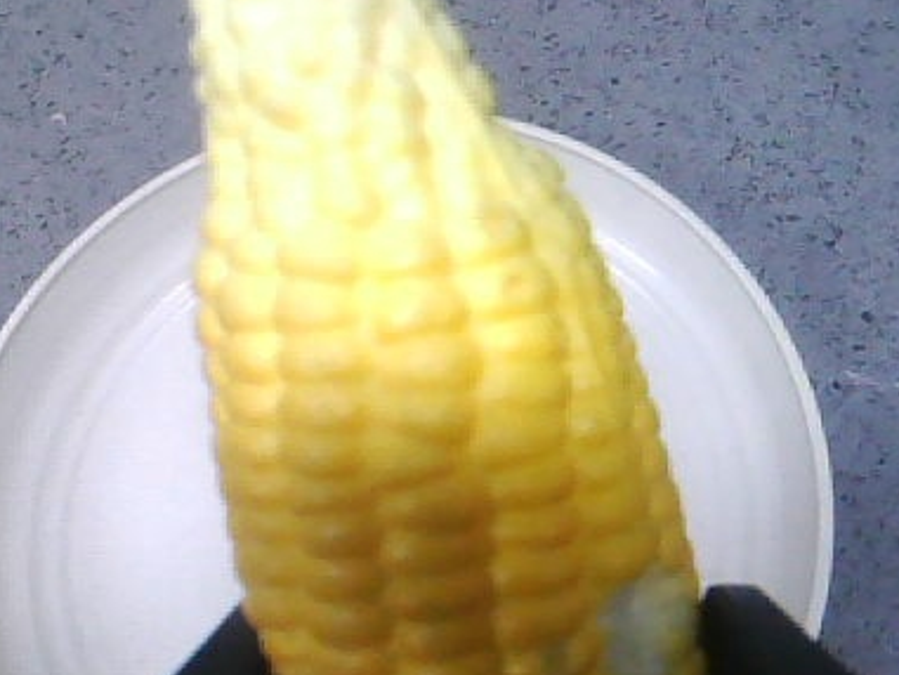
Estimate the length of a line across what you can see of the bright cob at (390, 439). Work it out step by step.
Real size ≈ 3.7 cm
Endpoints: (223, 470), (648, 393)
Size in pixels = √((648 - 223)² + (470 - 393)²) = 432 px
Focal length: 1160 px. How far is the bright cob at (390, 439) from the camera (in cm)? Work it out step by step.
Distance from the camera = focal length · real size / size in pixels = 1160 · 3.7 / 432 = 9.9 cm
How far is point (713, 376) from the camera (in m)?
0.268
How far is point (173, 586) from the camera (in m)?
0.260
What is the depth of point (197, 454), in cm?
27.2
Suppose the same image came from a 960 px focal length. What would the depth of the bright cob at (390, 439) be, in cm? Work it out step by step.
Distance from the camera = focal length · real size / size in pixels = 960 · 3.7 / 432 = 8.2 cm
